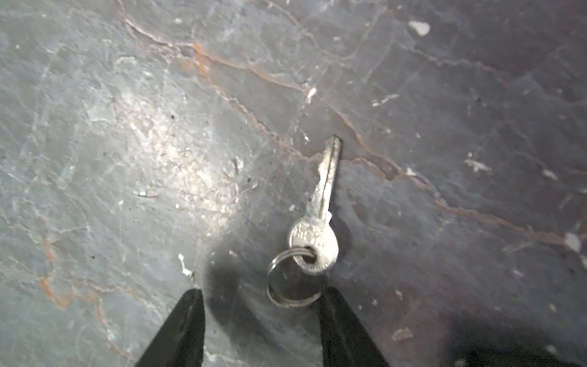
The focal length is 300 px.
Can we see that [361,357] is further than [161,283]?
No

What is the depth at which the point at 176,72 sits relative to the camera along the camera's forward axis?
90mm

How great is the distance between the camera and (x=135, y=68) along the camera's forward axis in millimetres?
90

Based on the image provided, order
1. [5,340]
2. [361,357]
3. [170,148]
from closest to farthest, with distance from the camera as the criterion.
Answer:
[361,357], [170,148], [5,340]

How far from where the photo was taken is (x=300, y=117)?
0.091 meters

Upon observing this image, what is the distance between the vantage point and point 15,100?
9.5 cm

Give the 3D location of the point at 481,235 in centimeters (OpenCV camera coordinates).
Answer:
(5.5, 1.4, 9.7)

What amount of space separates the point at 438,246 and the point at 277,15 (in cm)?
8.2

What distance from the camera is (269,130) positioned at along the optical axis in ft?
0.304

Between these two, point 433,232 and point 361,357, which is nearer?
point 361,357

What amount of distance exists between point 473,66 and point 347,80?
0.113 feet

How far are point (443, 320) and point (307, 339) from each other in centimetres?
4.3

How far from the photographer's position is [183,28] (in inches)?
3.40

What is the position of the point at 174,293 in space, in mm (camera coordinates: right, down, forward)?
(-44, 37, 109)

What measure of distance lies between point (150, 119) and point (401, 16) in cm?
8.4

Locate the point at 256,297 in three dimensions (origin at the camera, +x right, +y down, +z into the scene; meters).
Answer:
(-0.013, 0.036, 0.107)

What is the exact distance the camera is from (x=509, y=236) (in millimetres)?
97

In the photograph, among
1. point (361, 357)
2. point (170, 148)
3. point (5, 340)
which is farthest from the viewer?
point (5, 340)

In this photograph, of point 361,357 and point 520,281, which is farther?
point 520,281

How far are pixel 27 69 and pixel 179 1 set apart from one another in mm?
61

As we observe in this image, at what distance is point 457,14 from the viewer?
0.270ft

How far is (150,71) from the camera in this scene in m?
0.090

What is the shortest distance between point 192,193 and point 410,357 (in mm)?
87
